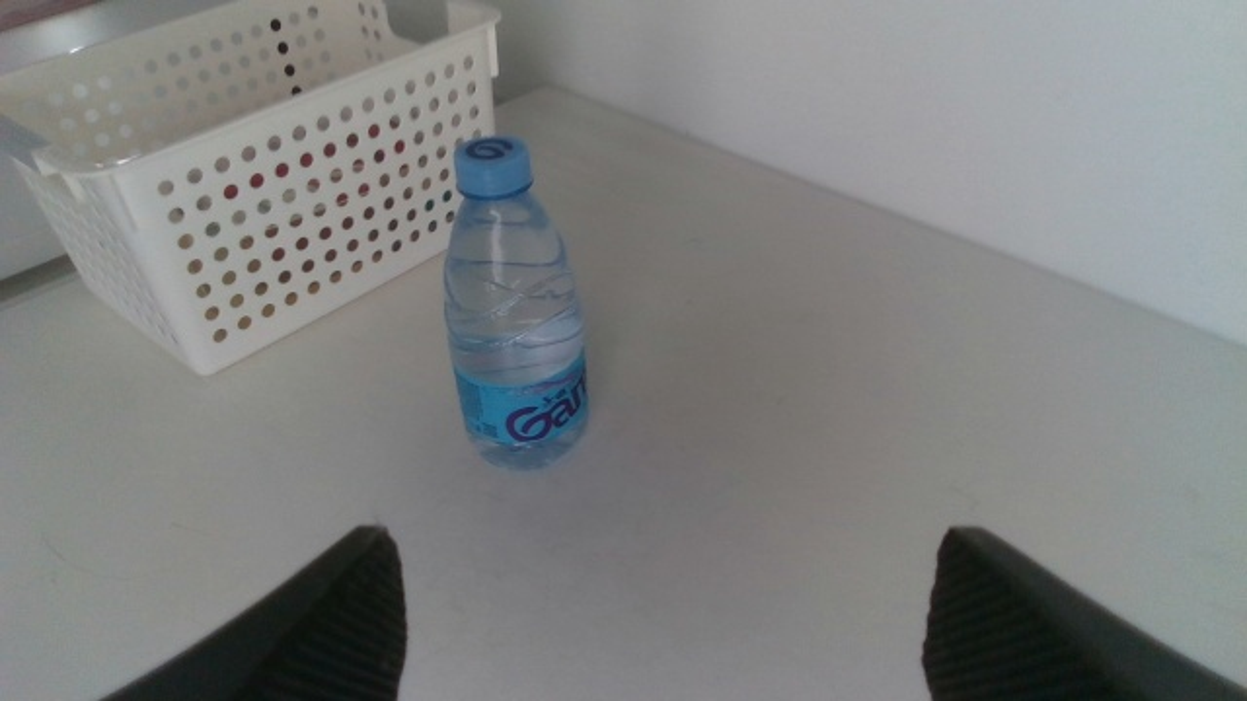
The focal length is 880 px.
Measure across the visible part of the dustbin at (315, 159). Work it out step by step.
Physical span ≈ 26.8 cm
Edges: (59, 237), (491, 106)
Apparent span = sqrt((491 - 59)^2 + (237 - 106)^2) = 451 px
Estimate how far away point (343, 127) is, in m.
0.499
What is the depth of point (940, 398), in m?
0.483
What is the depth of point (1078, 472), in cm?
43.4
